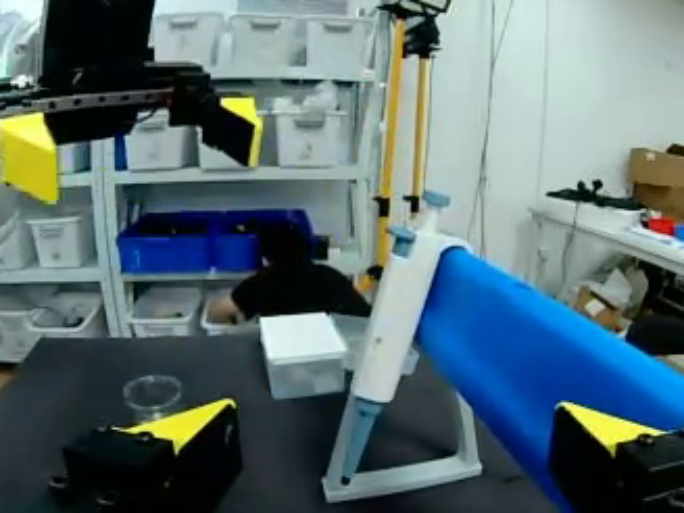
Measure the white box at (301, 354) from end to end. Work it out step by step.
Physical size ~ 10.3 cm
Opposite edges: (265, 359), (344, 350)
Apparent size = sqrt((344 - 265)**2 + (359 - 350)**2) = 80 px
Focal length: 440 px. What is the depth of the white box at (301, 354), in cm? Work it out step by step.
Depth = focal length * physical size / apparent size = 440 * 10.3 / 80 = 56.6 cm
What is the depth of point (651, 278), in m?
2.81
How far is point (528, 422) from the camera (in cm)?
17.2
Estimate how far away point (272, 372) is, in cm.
53.1
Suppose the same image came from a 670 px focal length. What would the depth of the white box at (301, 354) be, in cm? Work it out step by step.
Depth = focal length * physical size / apparent size = 670 * 10.3 / 80 = 86.3 cm
